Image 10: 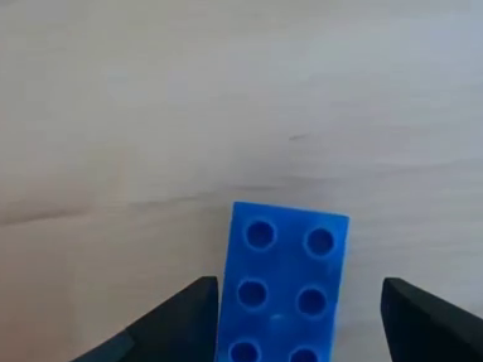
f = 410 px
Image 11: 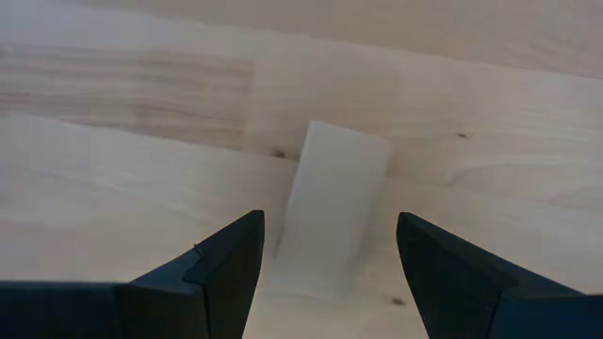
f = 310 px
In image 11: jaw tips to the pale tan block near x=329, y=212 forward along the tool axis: 2 cm
